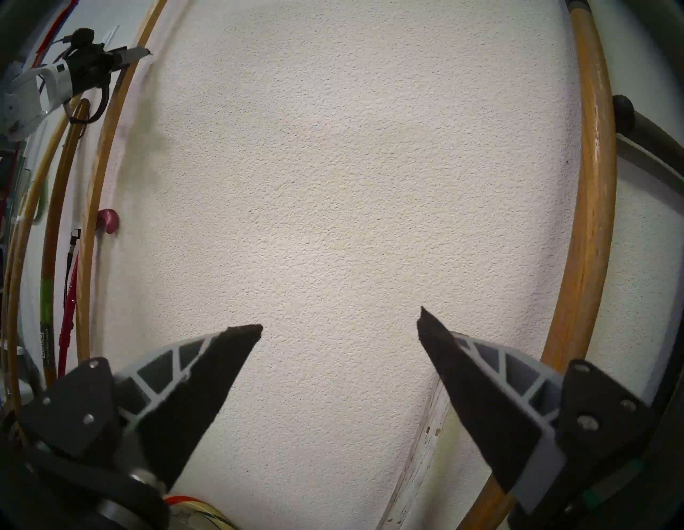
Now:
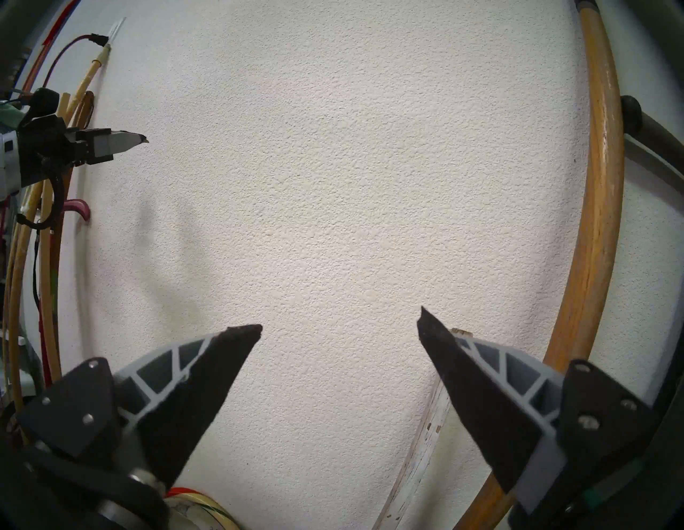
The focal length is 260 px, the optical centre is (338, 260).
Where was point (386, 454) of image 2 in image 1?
[386, 458]
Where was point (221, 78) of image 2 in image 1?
[215, 86]
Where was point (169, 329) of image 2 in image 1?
[166, 337]
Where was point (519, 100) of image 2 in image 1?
[510, 103]
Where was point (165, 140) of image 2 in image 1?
[159, 148]
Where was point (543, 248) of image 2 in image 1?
[537, 250]
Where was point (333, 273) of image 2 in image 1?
[329, 278]
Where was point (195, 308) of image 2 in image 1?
[192, 316]
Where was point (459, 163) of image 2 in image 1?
[452, 167]
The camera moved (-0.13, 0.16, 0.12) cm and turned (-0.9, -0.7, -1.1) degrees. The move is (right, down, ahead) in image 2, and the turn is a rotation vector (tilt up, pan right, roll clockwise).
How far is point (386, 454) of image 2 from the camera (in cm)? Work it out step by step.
In image 1: (386, 458)
Lens distortion: too large to triangulate
Depth ≈ 28.8 cm
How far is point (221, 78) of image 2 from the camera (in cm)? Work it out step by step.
In image 1: (215, 86)
Lens distortion: too large to triangulate
Depth ≈ 35.0 cm
